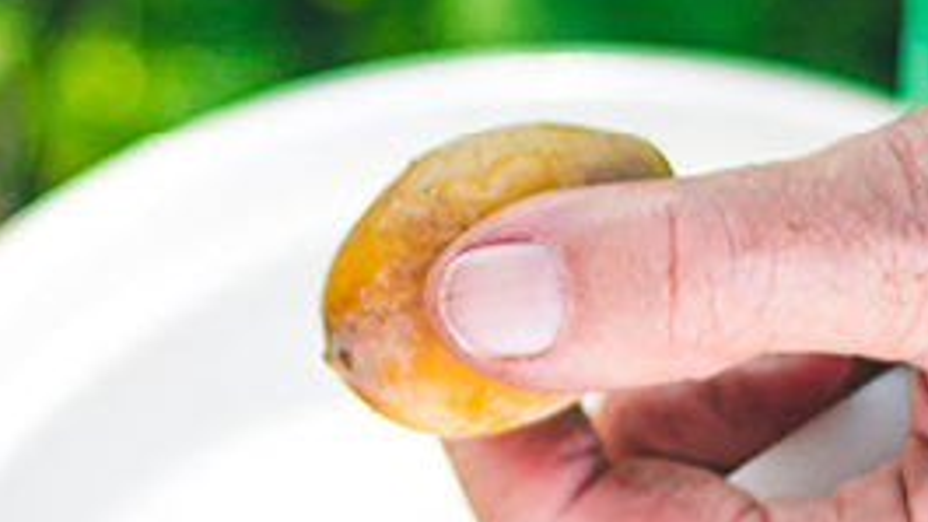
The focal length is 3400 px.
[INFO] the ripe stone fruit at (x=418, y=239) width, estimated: 1.2 inches
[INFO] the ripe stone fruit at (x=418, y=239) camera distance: 14.8 inches
